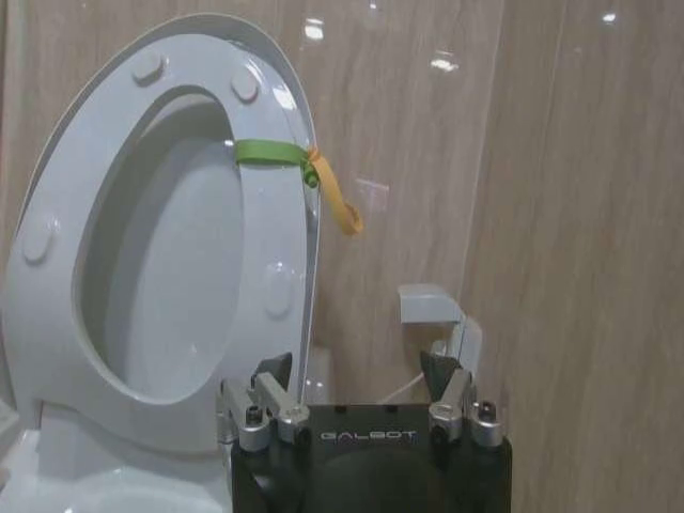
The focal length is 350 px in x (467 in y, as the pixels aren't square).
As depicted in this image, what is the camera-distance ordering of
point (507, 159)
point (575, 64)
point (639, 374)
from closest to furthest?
point (639, 374) < point (575, 64) < point (507, 159)

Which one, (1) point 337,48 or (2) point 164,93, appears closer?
(2) point 164,93

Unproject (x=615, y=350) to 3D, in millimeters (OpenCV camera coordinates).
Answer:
(241, 58, 307)

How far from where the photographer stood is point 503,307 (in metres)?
0.53

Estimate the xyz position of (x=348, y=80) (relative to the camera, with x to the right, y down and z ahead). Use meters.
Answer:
(0.007, -0.273, 0.690)

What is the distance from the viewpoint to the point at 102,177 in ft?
1.37

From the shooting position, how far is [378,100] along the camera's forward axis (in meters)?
0.69

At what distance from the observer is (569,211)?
40.5 cm

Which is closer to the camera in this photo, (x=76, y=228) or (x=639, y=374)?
(x=639, y=374)

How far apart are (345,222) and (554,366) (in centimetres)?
26.5

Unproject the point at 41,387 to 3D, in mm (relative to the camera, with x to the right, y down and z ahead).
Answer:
(-376, 115, 426)

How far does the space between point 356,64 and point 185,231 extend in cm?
41.9

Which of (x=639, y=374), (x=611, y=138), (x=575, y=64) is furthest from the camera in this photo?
(x=575, y=64)

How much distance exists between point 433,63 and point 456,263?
0.976 ft

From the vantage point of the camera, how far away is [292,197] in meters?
0.39

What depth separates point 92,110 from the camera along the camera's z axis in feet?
1.42

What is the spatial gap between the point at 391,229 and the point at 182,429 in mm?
439

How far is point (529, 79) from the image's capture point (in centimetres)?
55.6

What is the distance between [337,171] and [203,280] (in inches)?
12.75

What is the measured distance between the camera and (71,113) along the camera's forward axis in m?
0.45

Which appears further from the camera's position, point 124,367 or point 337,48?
point 337,48

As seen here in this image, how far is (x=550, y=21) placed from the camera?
0.52m

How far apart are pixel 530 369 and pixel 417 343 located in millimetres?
252
